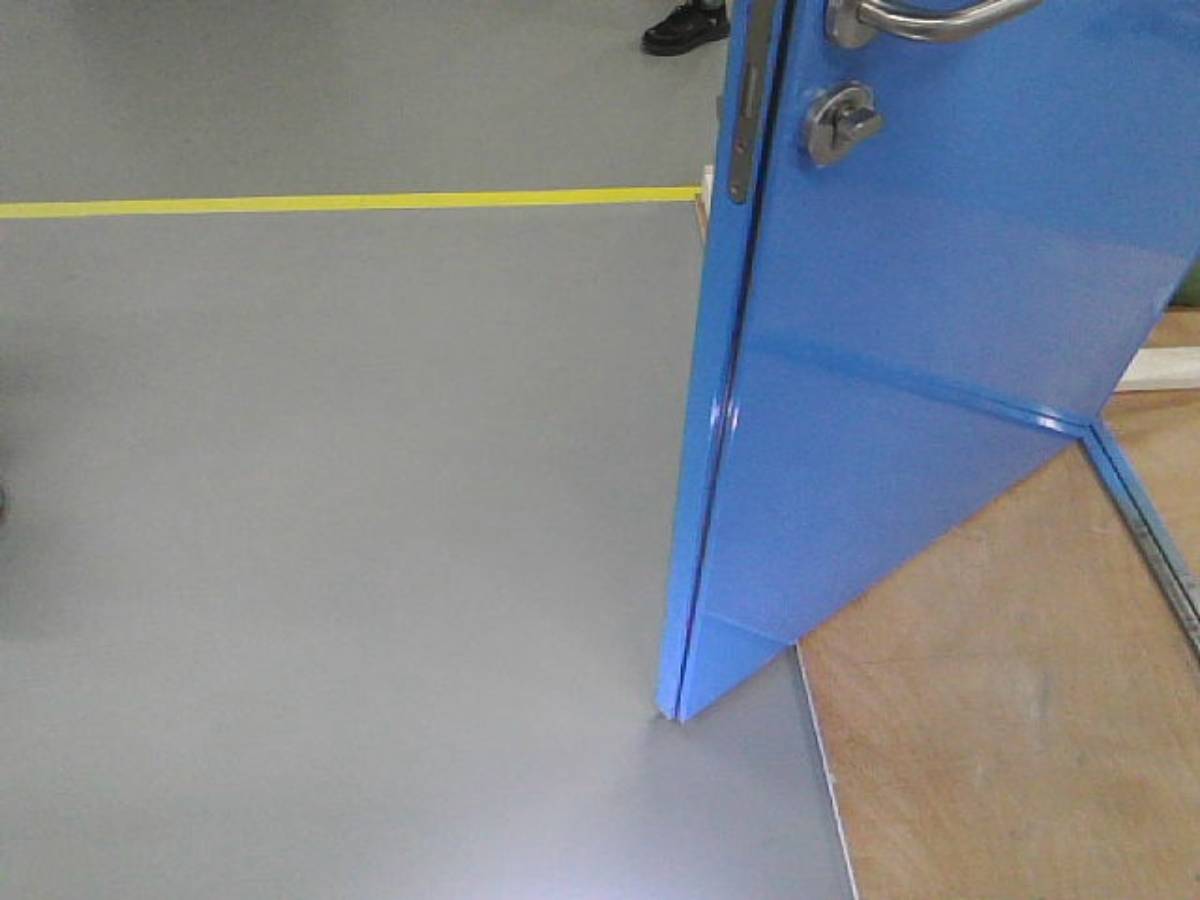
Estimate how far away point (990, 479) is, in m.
1.534
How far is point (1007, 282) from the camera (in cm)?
99.8
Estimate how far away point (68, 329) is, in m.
1.874
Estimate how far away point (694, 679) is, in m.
1.212
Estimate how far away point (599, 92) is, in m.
2.523
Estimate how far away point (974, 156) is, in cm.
78.2
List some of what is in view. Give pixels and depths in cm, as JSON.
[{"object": "wooden base platform", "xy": [1013, 715], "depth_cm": 132.0}, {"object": "white wooden base rail", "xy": [1152, 368], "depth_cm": 169.4}]
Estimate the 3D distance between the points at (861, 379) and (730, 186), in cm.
33.6
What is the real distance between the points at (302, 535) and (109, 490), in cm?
38.4
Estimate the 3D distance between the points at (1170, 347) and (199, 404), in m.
1.871
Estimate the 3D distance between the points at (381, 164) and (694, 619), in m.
1.581
